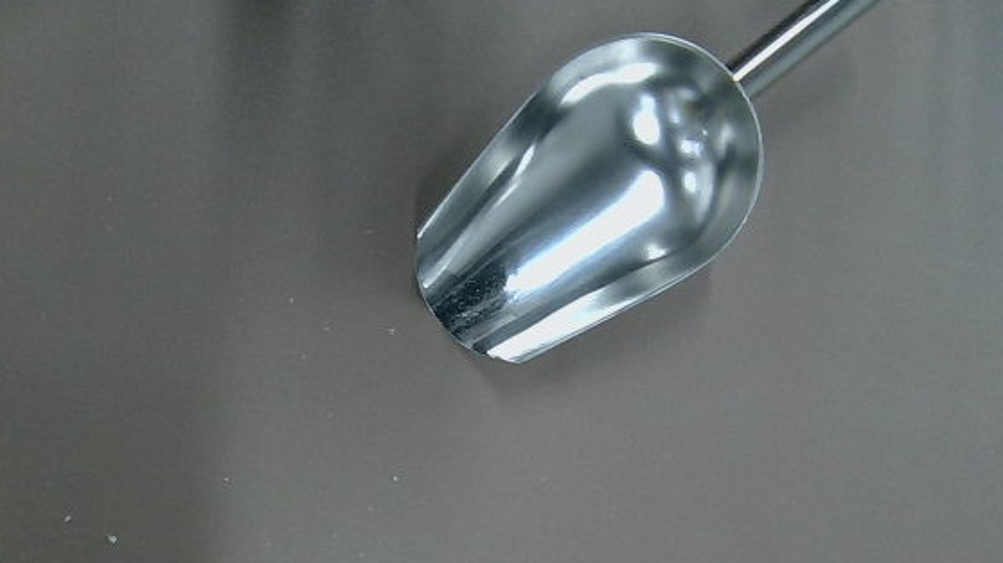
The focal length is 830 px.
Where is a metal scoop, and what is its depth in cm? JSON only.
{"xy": [601, 193], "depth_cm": 34.2}
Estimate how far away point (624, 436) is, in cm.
36.9
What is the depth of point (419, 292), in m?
0.356
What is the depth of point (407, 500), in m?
0.357
